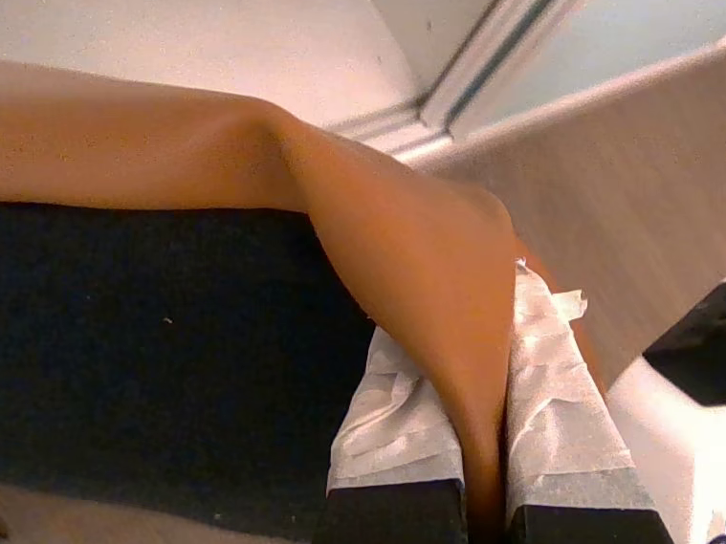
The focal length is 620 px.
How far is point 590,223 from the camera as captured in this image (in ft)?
4.140

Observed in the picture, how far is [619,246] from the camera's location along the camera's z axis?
1277mm

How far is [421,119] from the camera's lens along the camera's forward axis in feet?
3.485

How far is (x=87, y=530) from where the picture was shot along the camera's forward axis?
30.34 inches

